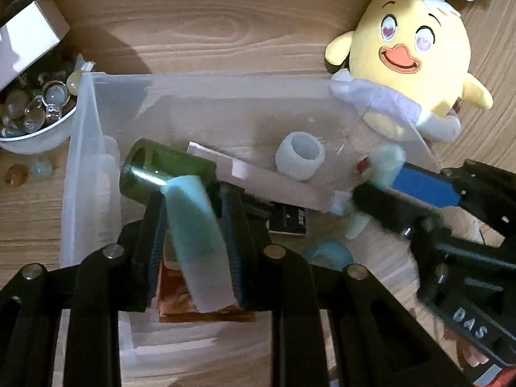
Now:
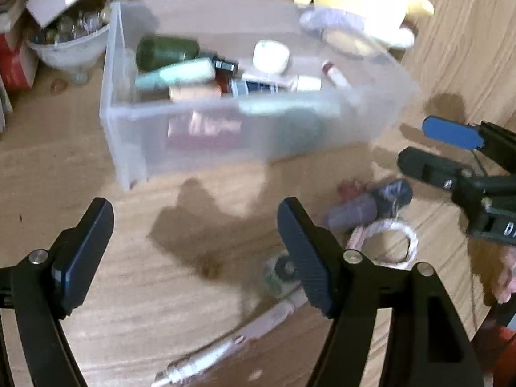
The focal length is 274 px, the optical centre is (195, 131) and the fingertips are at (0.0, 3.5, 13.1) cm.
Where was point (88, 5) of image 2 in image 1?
[52, 63]
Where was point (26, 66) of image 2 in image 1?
out of view
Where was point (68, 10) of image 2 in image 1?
[23, 74]
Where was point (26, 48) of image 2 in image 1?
out of view
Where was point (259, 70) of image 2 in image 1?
[280, 174]
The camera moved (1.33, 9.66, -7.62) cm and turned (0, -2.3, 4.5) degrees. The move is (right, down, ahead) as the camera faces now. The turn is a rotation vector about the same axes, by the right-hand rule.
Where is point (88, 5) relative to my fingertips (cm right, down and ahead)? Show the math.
Match in image 1: (52, 63)
Lens distortion: too large to triangulate
Depth ≈ 27.0 cm
Right of the camera ≈ -12.1 cm
Down from the camera ≈ -14.3 cm
Offset = (right, down, depth) - fingertips = (-12.1, -14.3, 27.0) - (0.0, 3.5, 13.1) = (-12.1, -17.8, 13.9) cm
Between the fingers? no
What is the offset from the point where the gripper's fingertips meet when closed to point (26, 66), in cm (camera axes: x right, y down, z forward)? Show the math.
Match in image 1: out of view, so can't triangulate
Depth ≈ 24.1 cm
Right of the camera ≈ -17.7 cm
Down from the camera ≈ -6.8 cm
Offset = (right, down, depth) - fingertips = (-17.7, -6.8, 24.1) - (0.0, 3.5, 13.1) = (-17.7, -10.3, 11.0) cm
Between the fingers? no
